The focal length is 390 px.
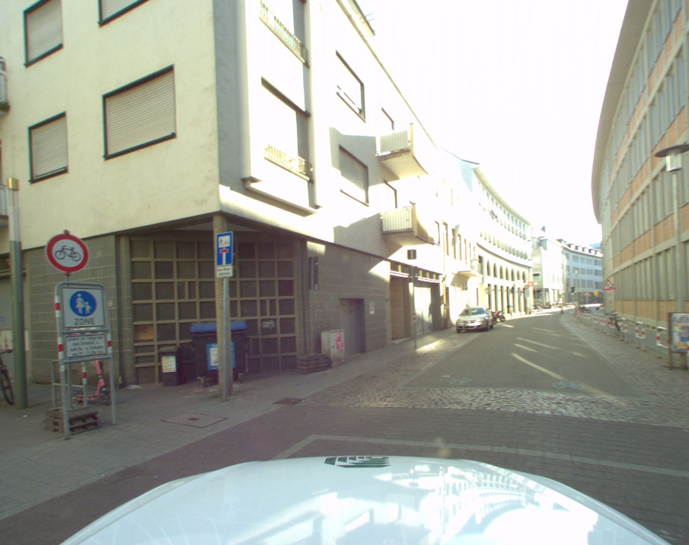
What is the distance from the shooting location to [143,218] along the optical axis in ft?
29.2

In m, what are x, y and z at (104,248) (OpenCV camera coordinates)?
(-5.73, -0.55, 9.58)

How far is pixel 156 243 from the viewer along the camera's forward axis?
32.3ft

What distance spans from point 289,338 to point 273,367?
0.89 m

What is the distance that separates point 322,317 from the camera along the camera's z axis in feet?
37.3

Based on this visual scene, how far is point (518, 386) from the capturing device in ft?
22.2

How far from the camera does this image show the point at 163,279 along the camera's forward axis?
9736 millimetres

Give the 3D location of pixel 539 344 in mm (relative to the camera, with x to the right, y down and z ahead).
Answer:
(6747, 2466, 13354)

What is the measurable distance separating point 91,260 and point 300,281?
17.4 feet

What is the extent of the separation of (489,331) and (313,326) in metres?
13.4

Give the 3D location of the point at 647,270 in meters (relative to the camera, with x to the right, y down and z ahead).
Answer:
(14.96, -0.06, 19.20)

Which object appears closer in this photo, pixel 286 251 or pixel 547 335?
pixel 286 251

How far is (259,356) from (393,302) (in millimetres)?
10243

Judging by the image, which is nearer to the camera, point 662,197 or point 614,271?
point 662,197

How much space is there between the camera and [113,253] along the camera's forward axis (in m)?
9.48

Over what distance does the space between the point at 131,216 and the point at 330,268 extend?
5.41 metres

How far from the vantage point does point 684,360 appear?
9.38 meters

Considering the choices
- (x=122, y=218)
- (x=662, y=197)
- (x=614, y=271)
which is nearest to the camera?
(x=122, y=218)

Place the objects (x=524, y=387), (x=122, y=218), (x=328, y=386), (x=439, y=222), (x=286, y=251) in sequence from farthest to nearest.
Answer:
(x=439, y=222) > (x=286, y=251) > (x=122, y=218) > (x=328, y=386) > (x=524, y=387)

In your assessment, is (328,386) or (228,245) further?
(328,386)

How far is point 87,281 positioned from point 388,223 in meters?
10.3

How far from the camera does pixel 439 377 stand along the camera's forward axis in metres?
8.28

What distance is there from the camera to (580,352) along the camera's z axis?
36.9ft
